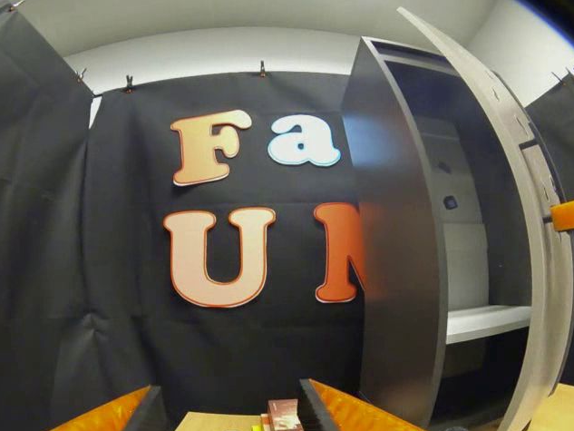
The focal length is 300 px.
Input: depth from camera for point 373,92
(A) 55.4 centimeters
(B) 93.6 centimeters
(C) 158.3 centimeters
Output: A
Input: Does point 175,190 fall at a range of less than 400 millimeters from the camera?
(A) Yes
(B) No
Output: B
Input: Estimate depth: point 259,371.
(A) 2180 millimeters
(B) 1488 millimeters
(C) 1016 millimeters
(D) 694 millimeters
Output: D
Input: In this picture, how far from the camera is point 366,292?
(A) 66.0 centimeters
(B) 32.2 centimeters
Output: A
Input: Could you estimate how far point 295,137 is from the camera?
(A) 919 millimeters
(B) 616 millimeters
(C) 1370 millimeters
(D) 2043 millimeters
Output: A
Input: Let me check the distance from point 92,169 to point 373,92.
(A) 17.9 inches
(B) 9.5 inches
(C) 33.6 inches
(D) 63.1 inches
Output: C
